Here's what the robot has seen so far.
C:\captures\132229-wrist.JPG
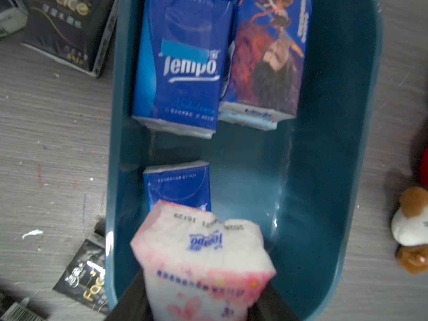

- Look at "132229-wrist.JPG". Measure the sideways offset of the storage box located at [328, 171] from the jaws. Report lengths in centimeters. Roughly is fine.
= right: 10
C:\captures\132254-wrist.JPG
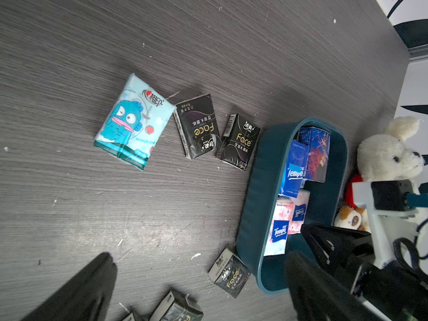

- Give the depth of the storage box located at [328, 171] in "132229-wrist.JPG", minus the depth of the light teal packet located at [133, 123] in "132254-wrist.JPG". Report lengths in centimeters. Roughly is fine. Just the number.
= -4
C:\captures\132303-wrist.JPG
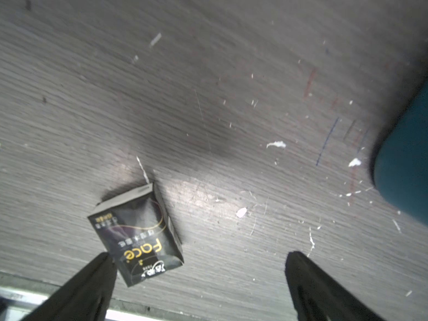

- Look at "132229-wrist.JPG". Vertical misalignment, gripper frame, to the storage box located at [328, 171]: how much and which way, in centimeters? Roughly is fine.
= up: 2
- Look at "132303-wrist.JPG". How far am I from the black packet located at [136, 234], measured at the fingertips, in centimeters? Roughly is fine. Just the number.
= 5
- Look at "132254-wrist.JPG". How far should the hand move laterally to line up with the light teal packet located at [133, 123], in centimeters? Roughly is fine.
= left: 6
